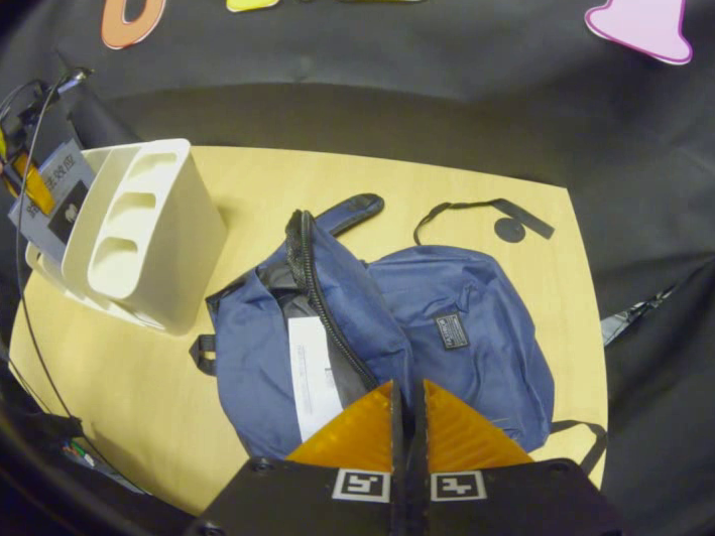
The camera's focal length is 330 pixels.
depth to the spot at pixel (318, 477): 7 cm
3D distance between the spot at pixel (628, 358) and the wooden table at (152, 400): 119 cm
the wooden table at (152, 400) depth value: 39 cm
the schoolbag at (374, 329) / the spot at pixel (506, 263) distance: 39 cm
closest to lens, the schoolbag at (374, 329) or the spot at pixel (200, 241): The schoolbag at (374, 329)
